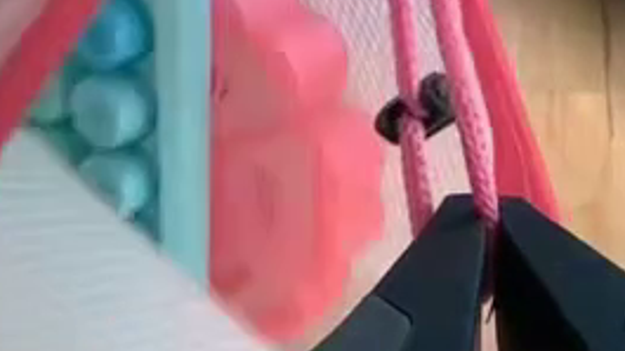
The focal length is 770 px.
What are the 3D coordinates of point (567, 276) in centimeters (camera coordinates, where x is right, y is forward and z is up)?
(2.6, 7.7, -1.0)

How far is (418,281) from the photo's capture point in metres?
0.08

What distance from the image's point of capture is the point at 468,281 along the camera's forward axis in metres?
0.08

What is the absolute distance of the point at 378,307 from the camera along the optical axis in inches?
2.88

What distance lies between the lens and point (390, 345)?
0.215 ft

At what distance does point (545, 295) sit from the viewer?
0.07 m

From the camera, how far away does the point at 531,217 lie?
0.10 m

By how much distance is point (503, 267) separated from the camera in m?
0.09

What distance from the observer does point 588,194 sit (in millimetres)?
331

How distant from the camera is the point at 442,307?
72mm
